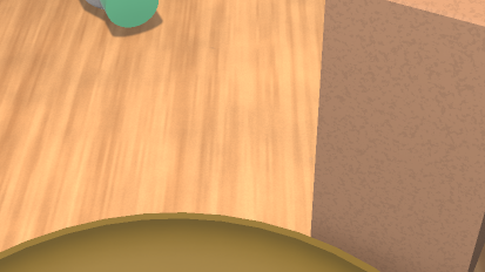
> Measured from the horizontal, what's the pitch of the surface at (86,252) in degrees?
51°.
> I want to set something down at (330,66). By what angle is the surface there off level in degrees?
90°.
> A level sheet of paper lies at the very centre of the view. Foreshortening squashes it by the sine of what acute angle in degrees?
44°.
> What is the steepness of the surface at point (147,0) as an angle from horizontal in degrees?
90°.
